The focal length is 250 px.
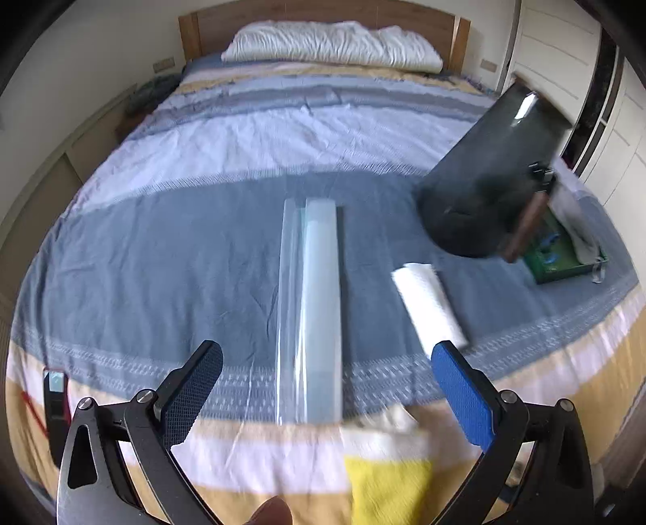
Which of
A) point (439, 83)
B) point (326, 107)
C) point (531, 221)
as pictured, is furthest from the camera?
point (439, 83)

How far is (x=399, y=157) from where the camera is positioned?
393 millimetres

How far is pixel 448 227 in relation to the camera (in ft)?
0.904

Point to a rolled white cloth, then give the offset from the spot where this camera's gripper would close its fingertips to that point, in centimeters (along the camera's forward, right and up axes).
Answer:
[430, 309], offset (8.7, 9.9, 0.1)

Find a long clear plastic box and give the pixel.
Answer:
(311, 307)

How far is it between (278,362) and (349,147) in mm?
373

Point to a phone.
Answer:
(55, 400)

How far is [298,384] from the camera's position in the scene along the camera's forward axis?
0.196 m

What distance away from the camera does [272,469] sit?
0.155 metres

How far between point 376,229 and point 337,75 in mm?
927

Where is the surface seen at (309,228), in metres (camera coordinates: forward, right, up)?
(0.287, -0.017, 0.052)

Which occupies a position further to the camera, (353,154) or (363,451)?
(353,154)

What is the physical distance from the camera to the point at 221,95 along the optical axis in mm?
663

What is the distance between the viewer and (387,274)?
0.859ft

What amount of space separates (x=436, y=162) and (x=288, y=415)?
452 millimetres

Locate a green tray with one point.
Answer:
(565, 250)

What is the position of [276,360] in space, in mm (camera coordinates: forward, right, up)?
(208, -42, -76)

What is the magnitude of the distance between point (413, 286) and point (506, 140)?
0.612ft

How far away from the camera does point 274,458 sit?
16.0 cm

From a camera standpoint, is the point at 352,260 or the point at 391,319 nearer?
the point at 391,319

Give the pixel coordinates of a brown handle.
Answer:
(527,227)

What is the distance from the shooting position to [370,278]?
0.848 feet
